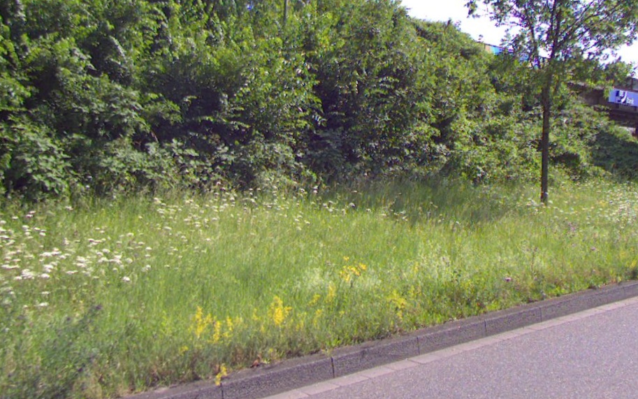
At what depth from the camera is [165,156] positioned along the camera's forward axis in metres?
11.2

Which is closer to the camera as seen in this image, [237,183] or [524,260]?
[524,260]

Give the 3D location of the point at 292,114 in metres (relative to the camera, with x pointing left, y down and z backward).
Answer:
(0.57, -1.70, -14.40)

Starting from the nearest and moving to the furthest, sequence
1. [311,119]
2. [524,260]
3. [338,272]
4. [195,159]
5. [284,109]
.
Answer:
[338,272]
[524,260]
[195,159]
[284,109]
[311,119]

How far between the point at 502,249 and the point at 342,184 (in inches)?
188

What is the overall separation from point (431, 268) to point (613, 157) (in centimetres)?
2059

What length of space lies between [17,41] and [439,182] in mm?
10132

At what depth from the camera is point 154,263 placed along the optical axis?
6785 millimetres

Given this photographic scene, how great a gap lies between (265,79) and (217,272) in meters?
6.81

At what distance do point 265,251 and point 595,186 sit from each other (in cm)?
1603

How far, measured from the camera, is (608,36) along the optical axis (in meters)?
18.0

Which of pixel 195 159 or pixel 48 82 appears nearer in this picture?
pixel 48 82

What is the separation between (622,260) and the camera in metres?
9.12

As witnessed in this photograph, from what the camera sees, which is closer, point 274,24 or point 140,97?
point 140,97

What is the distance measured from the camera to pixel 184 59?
11.8m

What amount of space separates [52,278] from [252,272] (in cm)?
195

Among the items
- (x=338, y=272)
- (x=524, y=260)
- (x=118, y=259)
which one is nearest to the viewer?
(x=118, y=259)

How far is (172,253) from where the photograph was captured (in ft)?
23.6

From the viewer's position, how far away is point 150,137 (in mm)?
11619

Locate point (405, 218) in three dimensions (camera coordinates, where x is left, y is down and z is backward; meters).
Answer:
(-1.35, 0.28, -11.13)

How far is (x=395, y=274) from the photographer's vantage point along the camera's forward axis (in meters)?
7.10

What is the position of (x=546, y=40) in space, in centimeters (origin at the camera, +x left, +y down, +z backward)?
(-580, -396, -1828)

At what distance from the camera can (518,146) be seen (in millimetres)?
20665
